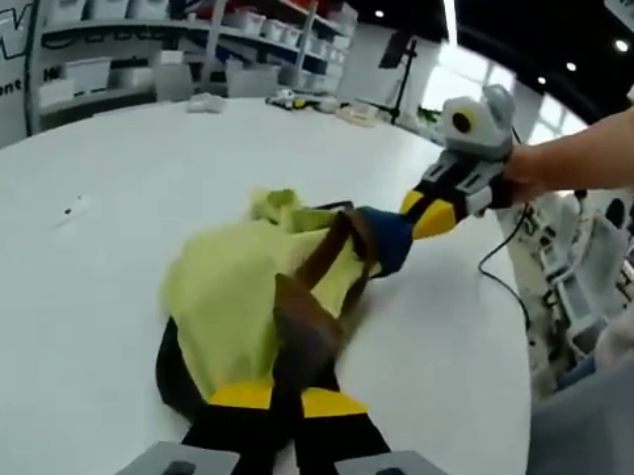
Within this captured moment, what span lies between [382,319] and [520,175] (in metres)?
0.236

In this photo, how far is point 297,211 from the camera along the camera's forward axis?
0.943 feet

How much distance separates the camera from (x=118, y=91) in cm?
143.7

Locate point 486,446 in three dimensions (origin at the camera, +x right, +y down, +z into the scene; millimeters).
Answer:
(156, 175, 157)

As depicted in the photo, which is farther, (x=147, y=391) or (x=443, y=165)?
(x=443, y=165)

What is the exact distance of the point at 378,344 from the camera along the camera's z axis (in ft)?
0.755

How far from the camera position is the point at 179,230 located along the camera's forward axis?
0.281m

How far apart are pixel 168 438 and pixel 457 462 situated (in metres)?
0.213

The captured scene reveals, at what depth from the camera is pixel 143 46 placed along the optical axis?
1797 mm

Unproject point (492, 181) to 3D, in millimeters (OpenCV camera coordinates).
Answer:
(186, -62, 248)

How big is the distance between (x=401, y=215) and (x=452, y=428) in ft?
0.649

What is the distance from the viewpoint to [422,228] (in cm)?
24.7

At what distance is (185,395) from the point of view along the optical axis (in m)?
0.141

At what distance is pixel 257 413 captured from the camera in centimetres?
7.6

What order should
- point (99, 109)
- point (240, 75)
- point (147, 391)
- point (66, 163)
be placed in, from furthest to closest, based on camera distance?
point (99, 109) > point (240, 75) > point (66, 163) > point (147, 391)

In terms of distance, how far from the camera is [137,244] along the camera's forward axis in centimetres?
24.4

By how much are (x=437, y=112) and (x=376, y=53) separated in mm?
1991

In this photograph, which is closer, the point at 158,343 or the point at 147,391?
the point at 147,391

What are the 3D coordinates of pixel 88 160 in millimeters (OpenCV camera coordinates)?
(-412, -154, 370)

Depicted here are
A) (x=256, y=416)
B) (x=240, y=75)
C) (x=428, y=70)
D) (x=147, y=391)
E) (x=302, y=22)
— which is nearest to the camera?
(x=256, y=416)

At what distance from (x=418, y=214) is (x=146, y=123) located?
2.340ft

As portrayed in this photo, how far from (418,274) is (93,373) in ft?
1.167

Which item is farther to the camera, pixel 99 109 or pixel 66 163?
pixel 99 109
